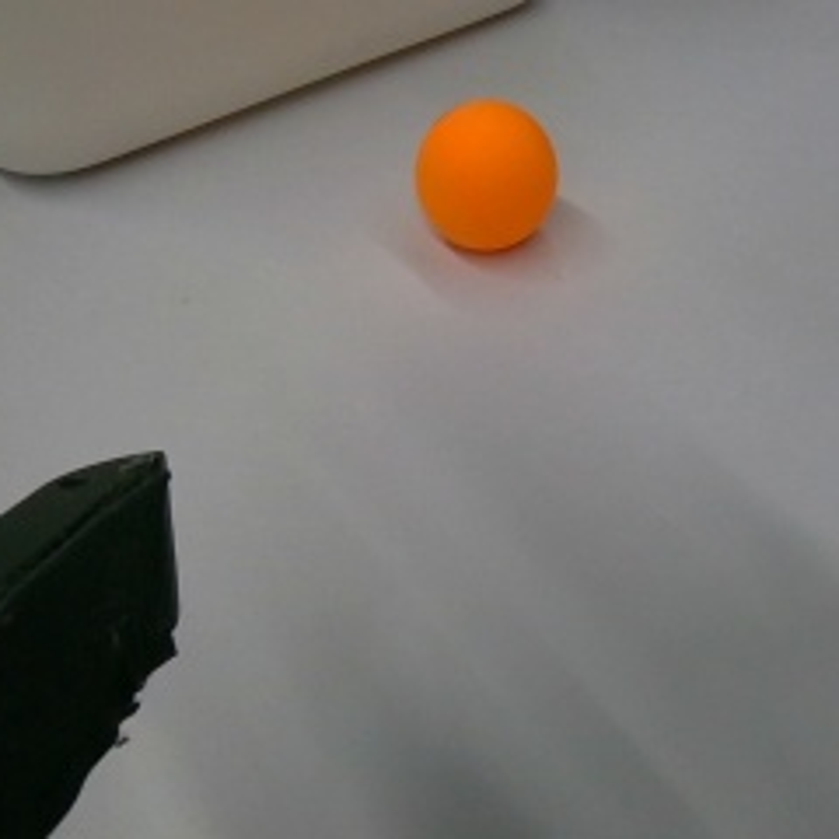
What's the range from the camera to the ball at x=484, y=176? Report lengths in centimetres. ~19.9 cm
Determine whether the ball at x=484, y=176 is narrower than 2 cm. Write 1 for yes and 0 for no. 0
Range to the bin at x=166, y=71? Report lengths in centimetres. ~23.8 cm
